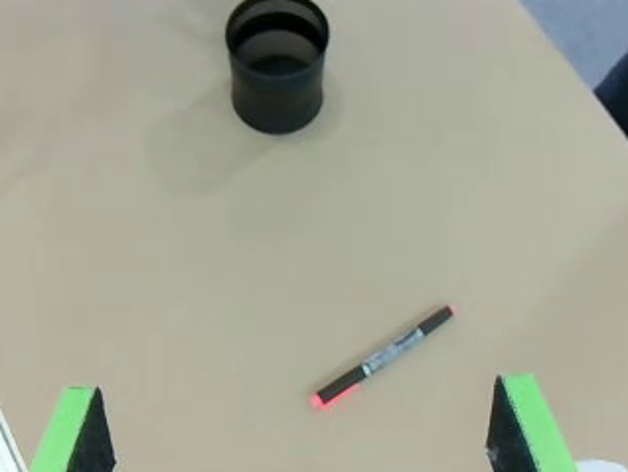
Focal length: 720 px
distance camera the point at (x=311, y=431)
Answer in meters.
approximately 0.543 m
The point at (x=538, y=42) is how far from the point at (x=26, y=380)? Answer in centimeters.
approximately 55.9 cm
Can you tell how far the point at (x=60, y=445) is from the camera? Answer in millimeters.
approximately 119 mm
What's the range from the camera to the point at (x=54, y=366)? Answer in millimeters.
approximately 550 mm
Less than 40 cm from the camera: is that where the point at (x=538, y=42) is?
nope
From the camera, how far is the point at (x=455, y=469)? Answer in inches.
approximately 21.2 in
